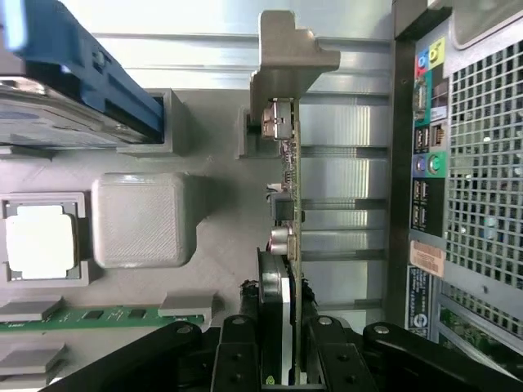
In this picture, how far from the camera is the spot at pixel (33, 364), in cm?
21.4 cm
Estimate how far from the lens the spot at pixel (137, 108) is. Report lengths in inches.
6.0 in
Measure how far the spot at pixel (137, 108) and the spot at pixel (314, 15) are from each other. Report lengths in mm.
160 mm
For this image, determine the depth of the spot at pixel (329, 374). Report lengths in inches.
3.0 in
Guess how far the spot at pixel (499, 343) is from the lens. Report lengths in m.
0.166 m
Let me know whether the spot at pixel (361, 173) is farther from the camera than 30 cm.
Nope
